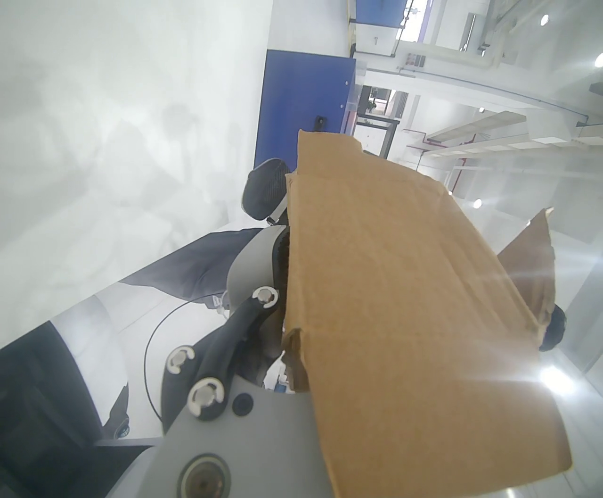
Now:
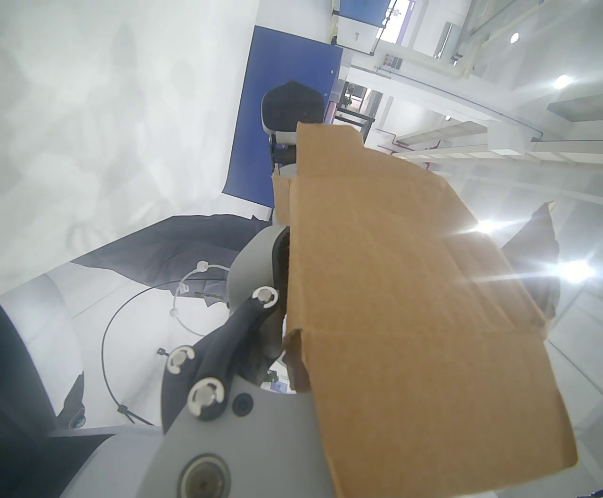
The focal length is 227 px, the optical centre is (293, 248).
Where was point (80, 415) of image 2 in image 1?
[124, 425]
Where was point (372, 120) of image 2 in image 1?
[397, 122]
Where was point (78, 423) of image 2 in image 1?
[122, 433]
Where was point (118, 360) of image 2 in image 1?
[161, 371]
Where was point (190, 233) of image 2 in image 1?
[221, 249]
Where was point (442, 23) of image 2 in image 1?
[465, 15]
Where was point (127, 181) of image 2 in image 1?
[155, 210]
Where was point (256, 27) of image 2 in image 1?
[268, 51]
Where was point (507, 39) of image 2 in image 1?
[536, 22]
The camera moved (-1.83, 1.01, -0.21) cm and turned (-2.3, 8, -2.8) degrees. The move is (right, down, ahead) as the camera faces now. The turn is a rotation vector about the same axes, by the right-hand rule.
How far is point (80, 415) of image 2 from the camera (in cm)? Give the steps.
Same point in image 1: (124, 425)
Lens distortion: too large to triangulate
Depth: about 64.1 cm
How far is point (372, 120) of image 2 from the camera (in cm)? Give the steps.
Same point in image 1: (397, 122)
Lens distortion: small
Without the rotation = (397, 122) rotated by (2.3, -8, 2.8) degrees = (368, 121)
Disparity in x = 368 - 372 = -4 px, too small to triangulate
Depth: about 152.1 cm
